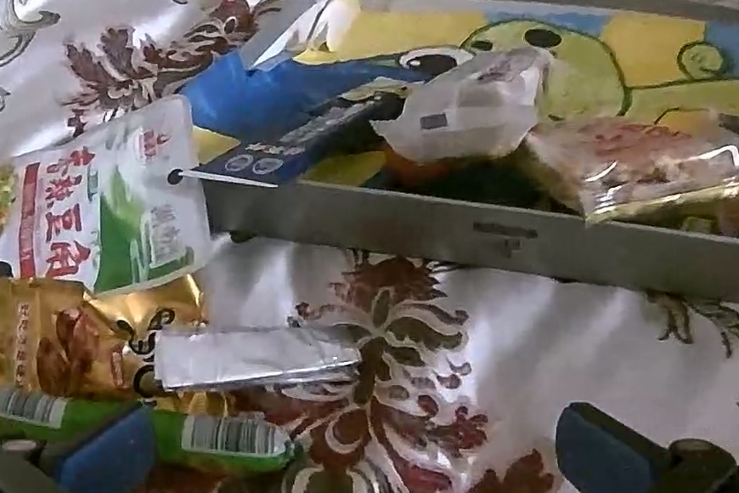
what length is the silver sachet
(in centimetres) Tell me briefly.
7.3cm, roughly.
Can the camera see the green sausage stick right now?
Yes.
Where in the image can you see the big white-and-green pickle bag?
[68, 208]
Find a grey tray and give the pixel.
[518, 251]
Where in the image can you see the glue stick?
I don't see any glue stick in this image.
